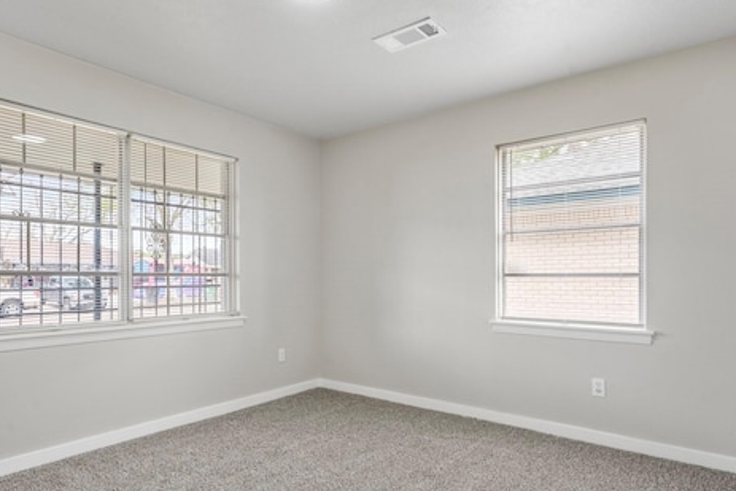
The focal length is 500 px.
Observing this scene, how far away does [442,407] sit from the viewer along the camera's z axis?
13.7 ft

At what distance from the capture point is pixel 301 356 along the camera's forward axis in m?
4.77

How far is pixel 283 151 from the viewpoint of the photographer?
4678 millimetres

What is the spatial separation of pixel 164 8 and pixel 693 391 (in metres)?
3.67

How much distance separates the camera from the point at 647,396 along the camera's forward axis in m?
3.30

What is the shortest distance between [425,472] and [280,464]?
85 centimetres

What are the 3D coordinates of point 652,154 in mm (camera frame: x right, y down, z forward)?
(1745, -549, 3363)

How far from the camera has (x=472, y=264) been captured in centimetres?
407

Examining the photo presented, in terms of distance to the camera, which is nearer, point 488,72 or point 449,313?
point 488,72

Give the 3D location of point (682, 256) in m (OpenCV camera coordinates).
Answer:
(1.87, 0.08, 3.23)

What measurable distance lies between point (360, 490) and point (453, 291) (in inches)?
76.9

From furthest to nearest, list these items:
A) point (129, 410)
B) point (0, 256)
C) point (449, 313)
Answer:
point (449, 313) > point (129, 410) > point (0, 256)

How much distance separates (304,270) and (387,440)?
1953 mm

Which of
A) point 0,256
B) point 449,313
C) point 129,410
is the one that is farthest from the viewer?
point 449,313

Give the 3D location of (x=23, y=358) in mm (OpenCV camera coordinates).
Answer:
(-2008, 655, 2724)

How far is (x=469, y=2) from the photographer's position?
2.65m

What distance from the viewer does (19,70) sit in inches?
111

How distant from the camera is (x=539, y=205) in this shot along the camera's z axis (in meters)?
3.88

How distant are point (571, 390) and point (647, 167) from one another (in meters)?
1.53

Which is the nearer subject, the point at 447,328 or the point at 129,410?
the point at 129,410

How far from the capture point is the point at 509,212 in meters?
3.99

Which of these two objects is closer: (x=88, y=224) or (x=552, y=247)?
(x=88, y=224)

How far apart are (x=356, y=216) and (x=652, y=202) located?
2.36m
